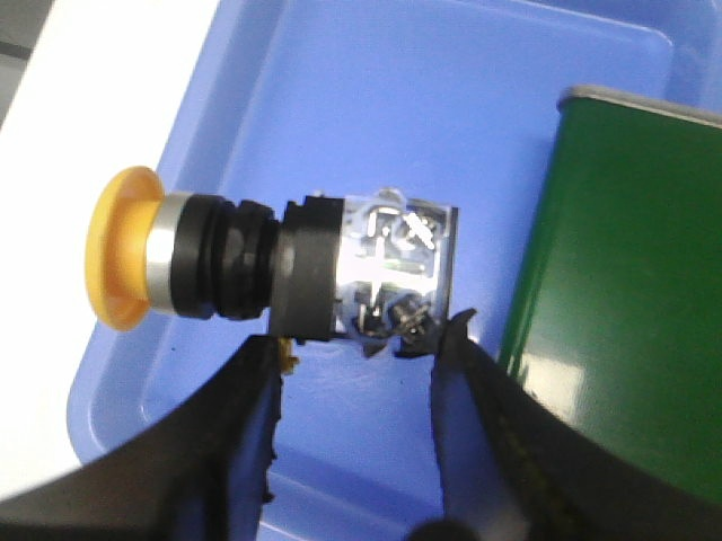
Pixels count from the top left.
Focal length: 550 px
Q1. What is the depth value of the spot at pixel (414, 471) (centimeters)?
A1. about 27.0cm

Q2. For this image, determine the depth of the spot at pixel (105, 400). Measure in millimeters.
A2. about 272mm

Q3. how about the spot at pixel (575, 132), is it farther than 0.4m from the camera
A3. no

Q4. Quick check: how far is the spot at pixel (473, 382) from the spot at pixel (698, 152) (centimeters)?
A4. about 17.3cm

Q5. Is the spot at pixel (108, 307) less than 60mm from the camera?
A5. no

